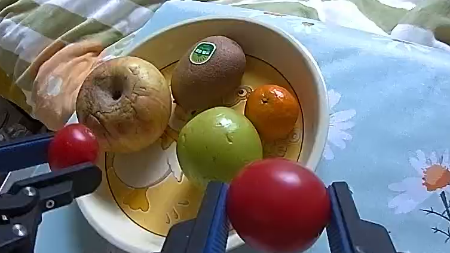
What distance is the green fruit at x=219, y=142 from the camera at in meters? roughly 0.211 meters
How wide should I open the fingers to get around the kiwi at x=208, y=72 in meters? roughly 0.064 meters
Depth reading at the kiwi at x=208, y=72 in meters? roughly 0.266 meters
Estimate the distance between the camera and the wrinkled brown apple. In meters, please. roughly 0.237 meters
